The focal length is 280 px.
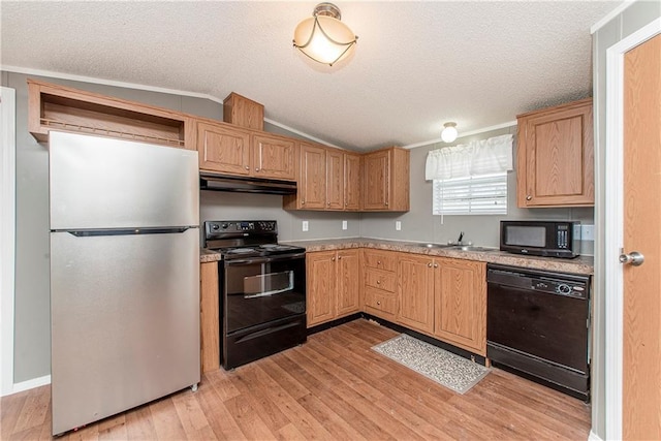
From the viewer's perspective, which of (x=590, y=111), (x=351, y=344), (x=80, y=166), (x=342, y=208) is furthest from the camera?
(x=342, y=208)

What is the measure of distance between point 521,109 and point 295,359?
2.99m

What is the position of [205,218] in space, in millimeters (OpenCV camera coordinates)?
(-1252, -21, 2779)

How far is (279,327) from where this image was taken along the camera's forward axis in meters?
2.63

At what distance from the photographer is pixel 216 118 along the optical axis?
2.83 m

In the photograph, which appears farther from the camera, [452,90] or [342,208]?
[342,208]

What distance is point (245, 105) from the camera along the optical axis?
2.75 m

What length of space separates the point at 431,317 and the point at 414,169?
179 centimetres

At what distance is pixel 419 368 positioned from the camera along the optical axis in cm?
235

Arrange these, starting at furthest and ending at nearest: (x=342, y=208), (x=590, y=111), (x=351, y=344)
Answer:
(x=342, y=208)
(x=351, y=344)
(x=590, y=111)

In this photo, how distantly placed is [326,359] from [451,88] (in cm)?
253

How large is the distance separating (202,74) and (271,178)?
1057 mm

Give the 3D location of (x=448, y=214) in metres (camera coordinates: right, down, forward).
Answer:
(1.36, -0.07, 3.20)

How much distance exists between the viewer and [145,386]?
6.08ft

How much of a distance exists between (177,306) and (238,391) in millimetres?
778

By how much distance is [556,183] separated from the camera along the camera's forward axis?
7.08 feet

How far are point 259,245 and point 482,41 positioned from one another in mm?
2560

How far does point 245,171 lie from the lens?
267cm

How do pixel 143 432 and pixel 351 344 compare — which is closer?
pixel 143 432

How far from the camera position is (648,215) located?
1302 millimetres

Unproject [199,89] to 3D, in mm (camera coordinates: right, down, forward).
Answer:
(-1227, -1232, 2617)

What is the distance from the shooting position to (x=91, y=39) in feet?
5.93

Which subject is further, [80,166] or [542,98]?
[542,98]
